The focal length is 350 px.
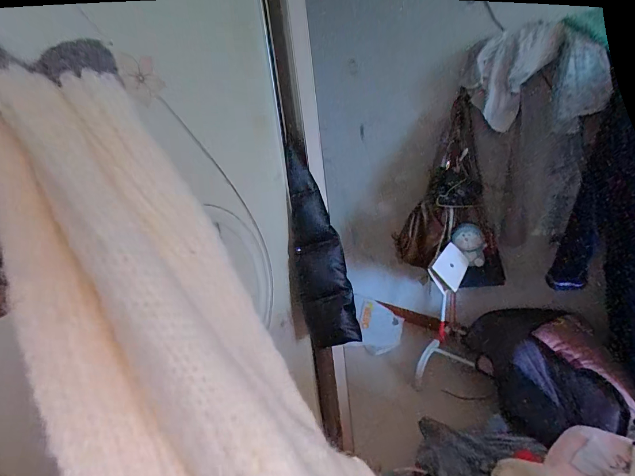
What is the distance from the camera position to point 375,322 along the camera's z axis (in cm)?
213.9

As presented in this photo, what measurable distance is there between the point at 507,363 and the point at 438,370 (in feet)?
1.06

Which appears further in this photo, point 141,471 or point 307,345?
point 307,345

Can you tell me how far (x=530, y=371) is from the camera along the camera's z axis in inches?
57.17

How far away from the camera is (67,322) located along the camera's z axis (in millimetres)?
124

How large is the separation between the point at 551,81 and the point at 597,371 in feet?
3.50

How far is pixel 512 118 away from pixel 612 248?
619 millimetres

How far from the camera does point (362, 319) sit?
6.744 feet

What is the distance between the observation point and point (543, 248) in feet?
4.91

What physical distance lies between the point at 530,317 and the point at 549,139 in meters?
0.75

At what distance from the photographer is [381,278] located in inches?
78.92

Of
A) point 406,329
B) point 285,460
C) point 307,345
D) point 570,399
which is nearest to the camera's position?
point 285,460

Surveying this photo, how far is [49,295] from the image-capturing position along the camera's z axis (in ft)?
0.39

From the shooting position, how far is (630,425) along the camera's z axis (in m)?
1.16

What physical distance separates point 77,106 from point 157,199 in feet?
0.14

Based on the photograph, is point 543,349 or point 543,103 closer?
point 543,103

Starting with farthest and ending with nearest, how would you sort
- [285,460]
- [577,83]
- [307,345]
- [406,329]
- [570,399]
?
[406,329]
[570,399]
[577,83]
[307,345]
[285,460]

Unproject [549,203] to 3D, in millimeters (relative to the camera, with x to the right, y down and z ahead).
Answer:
(955, -144, 1460)

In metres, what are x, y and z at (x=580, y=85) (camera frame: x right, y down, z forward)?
(0.878, -0.510, 1.183)

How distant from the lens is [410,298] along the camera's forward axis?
77.43 inches

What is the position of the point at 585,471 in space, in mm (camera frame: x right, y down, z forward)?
(499, 436, 660)

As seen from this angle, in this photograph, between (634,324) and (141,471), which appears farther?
(634,324)

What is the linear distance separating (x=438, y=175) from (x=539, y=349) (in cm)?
83.3
